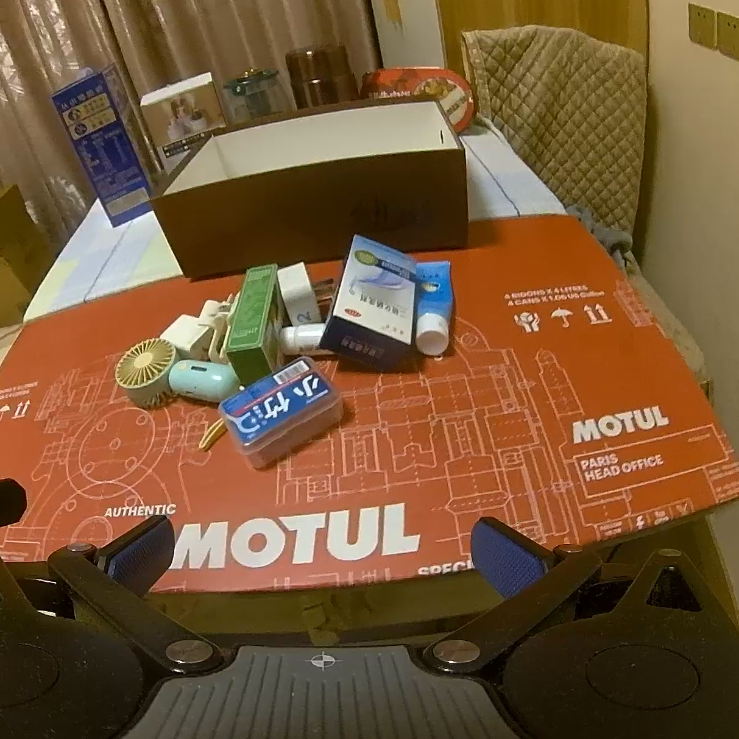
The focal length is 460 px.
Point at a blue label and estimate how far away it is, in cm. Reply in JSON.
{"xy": [281, 410], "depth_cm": 33.2}
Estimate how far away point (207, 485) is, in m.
0.344
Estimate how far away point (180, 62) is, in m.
1.216
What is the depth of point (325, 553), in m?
0.292
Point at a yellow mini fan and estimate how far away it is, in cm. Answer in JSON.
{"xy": [144, 371], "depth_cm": 39.4}
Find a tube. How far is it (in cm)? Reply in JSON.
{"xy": [434, 307], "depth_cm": 38.3}
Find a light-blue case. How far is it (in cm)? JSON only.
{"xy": [202, 380], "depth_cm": 37.8}
